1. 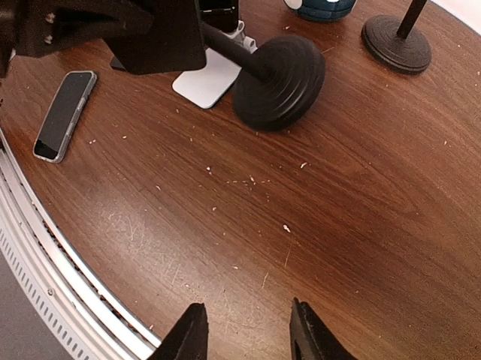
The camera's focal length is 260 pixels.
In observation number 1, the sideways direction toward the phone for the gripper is left.
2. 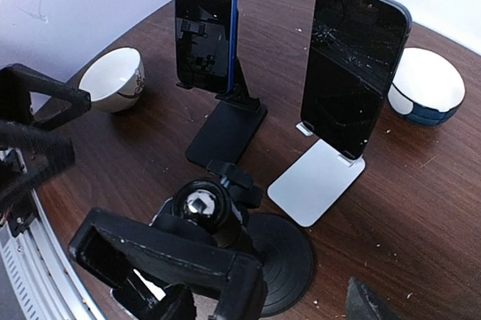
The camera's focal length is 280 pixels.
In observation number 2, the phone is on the right.
